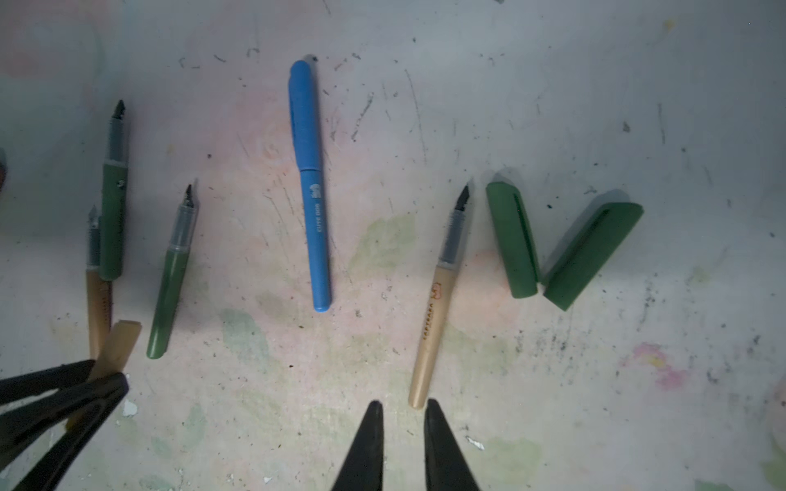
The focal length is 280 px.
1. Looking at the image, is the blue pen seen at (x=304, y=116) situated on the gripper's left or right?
Left
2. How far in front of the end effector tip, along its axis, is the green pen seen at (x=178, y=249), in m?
About 0.109 m
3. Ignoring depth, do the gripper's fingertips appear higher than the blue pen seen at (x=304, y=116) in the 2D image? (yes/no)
No
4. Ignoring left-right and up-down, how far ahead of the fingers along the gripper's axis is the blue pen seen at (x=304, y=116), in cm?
About 11.7 cm
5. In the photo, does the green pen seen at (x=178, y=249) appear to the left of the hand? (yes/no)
Yes
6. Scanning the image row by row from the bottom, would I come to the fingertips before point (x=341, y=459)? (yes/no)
No
